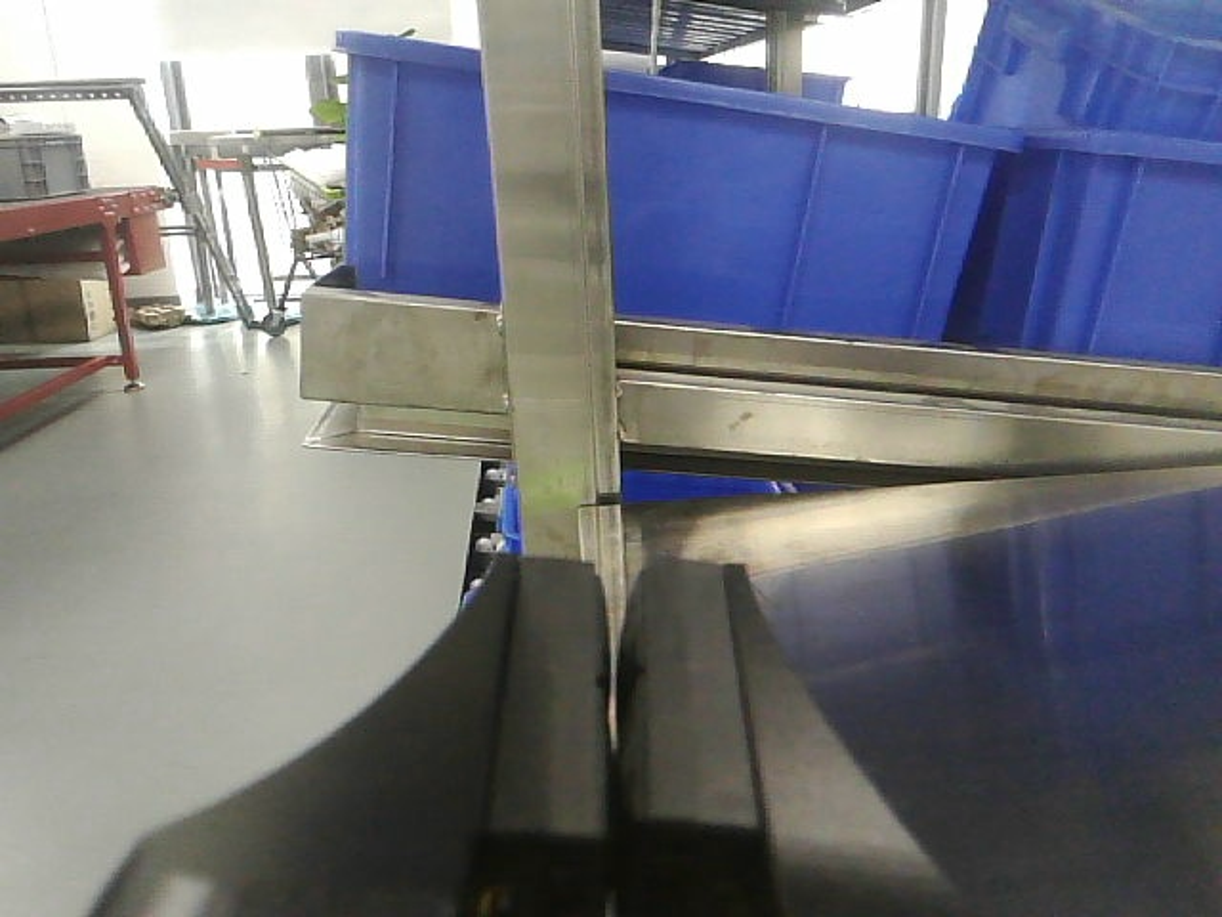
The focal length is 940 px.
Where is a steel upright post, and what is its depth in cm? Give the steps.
Position in the image: (556, 287)
Endpoints: (505, 310), (611, 303)
Apparent span = sqrt((611 - 505)^2 + (310 - 303)^2) = 106 px
Actual span: about 5.9 cm
Distance = focal length * actual span / apparent span = 940 * 5.9 / 106 = 52.3 cm
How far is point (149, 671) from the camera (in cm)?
154.1
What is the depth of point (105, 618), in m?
1.727
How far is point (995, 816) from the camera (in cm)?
29.9
